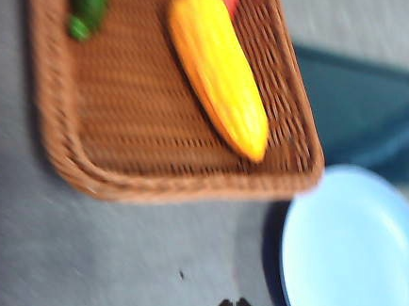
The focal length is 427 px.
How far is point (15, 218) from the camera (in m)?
0.260
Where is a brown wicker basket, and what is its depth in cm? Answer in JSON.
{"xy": [116, 161], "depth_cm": 29.5}
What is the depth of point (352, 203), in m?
0.421
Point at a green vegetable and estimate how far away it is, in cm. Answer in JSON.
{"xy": [88, 4], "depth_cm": 28.9}
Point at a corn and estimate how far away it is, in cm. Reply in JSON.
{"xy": [220, 71], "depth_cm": 32.0}
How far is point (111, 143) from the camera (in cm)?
29.8
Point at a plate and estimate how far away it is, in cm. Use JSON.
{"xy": [365, 282], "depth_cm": 39.9}
